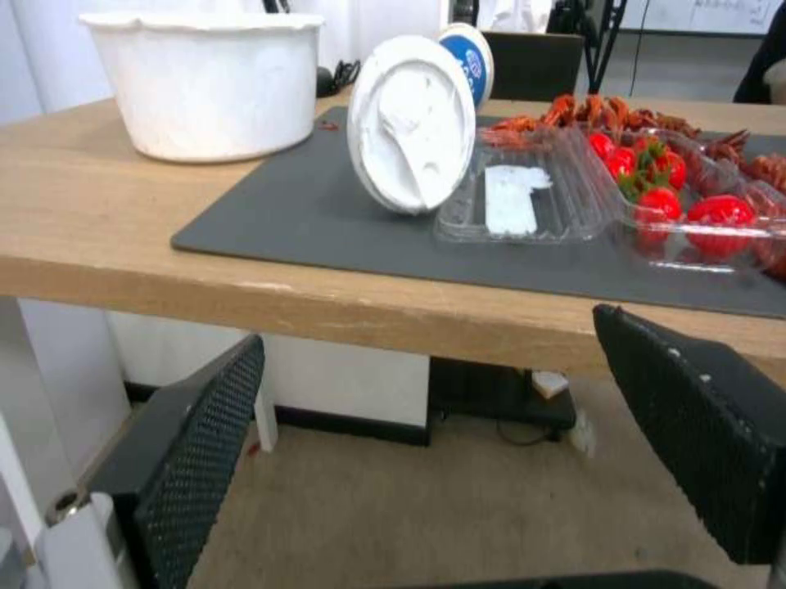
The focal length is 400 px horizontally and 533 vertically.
(1) Measure the width of the white lid @ (410, 129) from the image.
1. 0.084 meters
2. 0.048 meters
3. 0.016 meters
4. 0.028 meters
Solution: 1
(2) Looking at this photo, what's the depth of the white lid @ (410, 129)?
1. 0.129 meters
2. 0.524 meters
3. 0.260 meters
4. 0.064 meters
Solution: 3
